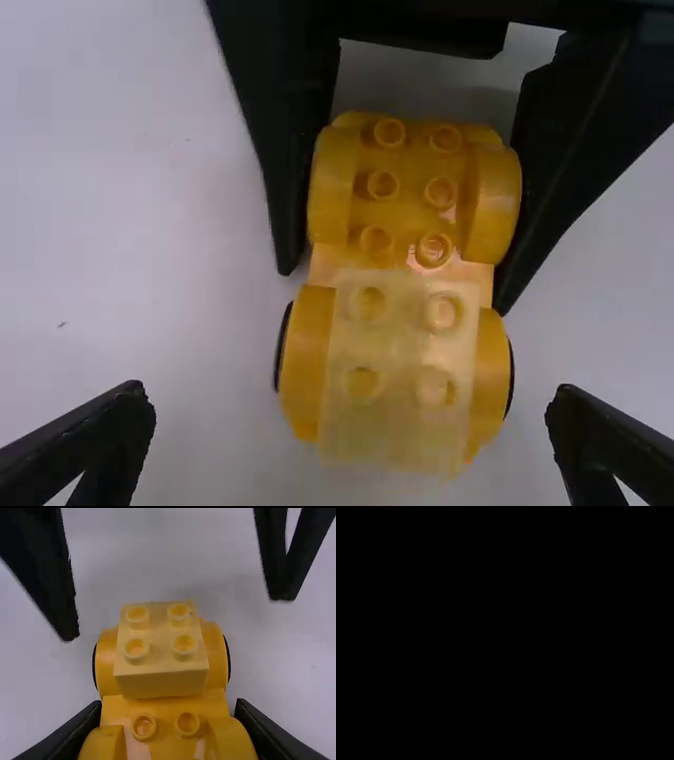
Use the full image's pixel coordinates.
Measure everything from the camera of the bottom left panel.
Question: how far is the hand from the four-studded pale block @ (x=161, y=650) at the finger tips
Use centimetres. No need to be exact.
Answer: 3 centimetres

